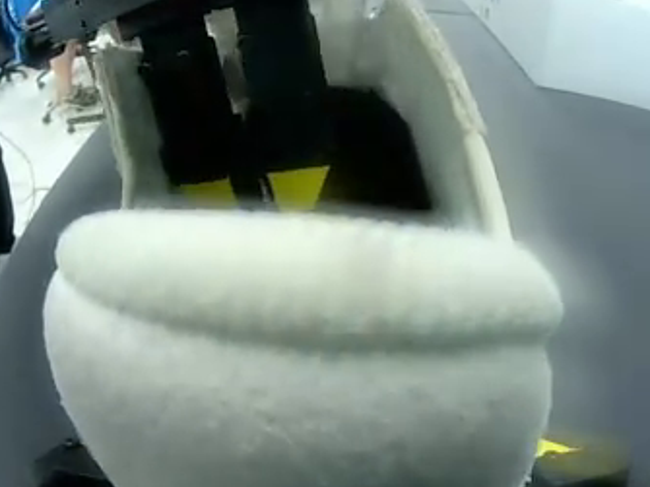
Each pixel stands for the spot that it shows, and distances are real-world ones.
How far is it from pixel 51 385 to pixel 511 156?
10.62 inches

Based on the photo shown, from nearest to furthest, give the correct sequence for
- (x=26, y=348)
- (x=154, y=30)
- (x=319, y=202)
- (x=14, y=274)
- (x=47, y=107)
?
(x=154, y=30) → (x=319, y=202) → (x=26, y=348) → (x=14, y=274) → (x=47, y=107)

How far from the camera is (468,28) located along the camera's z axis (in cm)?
40.8

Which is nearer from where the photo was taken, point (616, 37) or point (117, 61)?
point (117, 61)

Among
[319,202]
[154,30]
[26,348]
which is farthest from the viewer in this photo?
[26,348]

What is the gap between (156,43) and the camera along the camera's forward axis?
0.103m

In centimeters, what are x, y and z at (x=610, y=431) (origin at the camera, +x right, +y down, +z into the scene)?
(10.5, 6.7, 11.2)

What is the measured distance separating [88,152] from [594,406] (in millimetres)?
339

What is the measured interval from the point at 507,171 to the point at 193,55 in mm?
179

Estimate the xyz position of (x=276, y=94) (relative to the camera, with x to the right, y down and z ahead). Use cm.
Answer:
(-1.4, -4.2, 11.0)

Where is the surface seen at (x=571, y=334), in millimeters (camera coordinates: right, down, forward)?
(100, 36, 142)

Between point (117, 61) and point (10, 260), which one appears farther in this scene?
point (10, 260)

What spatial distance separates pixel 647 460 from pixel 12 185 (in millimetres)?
2391

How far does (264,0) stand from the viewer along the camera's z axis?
0.307ft

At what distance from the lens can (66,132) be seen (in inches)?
76.90

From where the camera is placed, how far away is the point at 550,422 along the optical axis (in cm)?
11.9

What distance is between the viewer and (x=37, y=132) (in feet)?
6.686

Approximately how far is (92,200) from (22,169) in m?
2.202

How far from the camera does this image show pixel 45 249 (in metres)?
0.197

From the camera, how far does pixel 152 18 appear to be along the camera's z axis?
9.6cm

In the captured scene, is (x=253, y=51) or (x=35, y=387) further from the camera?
(x=35, y=387)

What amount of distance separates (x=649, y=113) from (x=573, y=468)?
0.377 m

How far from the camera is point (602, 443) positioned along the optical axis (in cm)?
10.9
